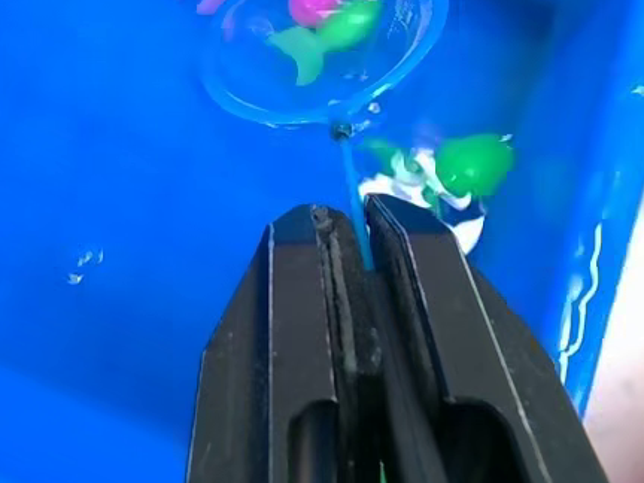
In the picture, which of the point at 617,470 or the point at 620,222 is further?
the point at 617,470

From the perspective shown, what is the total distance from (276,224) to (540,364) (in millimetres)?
37

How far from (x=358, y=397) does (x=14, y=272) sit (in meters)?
0.146

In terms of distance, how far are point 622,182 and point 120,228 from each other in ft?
0.437

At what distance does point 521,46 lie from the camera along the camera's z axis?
170 millimetres

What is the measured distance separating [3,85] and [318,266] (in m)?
0.167

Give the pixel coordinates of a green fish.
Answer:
(328,33)

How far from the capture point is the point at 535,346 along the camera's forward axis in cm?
6.6

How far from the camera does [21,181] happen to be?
0.179m

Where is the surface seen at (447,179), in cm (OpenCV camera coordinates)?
(3.3, -1.7, 15.9)

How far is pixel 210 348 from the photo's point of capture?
64 mm

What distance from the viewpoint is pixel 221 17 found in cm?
17.7

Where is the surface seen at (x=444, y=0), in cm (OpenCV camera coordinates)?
(3.5, -6.8, 16.3)

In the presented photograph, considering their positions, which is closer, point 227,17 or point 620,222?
point 620,222

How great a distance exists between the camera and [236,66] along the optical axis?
0.571 ft

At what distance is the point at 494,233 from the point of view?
0.155 metres

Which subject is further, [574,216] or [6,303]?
[6,303]

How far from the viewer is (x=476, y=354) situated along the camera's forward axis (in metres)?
0.063
